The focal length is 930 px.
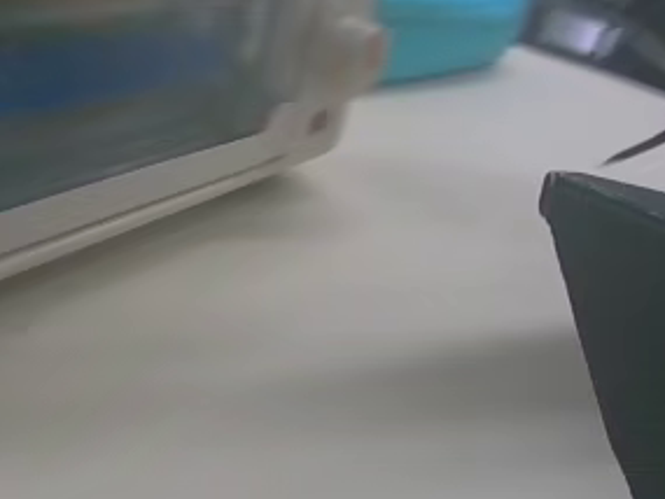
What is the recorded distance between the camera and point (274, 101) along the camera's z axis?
1.290ft

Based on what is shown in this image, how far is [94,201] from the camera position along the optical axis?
1.057 feet

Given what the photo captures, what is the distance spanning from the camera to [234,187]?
394mm

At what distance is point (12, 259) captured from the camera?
291 millimetres

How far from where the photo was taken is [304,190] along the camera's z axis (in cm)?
43.7
